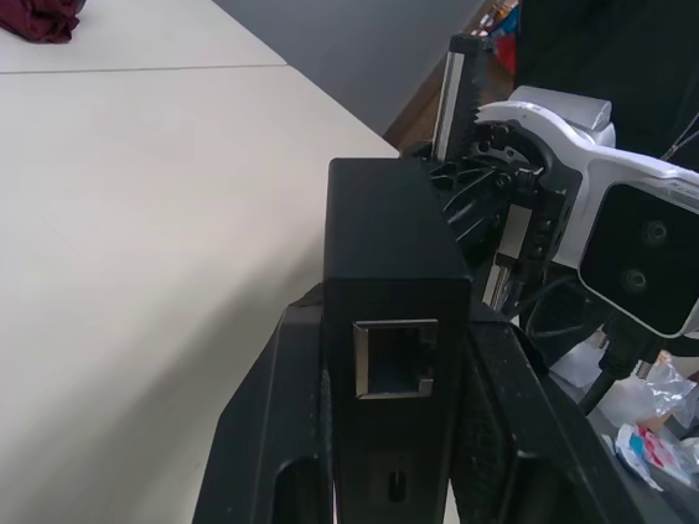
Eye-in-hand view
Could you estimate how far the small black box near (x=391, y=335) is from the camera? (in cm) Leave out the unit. 6.9
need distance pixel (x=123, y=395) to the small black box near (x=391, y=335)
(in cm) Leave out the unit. 15.2
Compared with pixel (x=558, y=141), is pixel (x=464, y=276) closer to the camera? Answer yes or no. Yes
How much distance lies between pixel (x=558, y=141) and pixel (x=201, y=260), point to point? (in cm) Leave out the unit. 18.3
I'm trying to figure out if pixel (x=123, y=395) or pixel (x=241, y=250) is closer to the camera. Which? pixel (x=123, y=395)
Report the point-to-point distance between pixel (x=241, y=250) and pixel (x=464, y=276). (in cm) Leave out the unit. 23.4
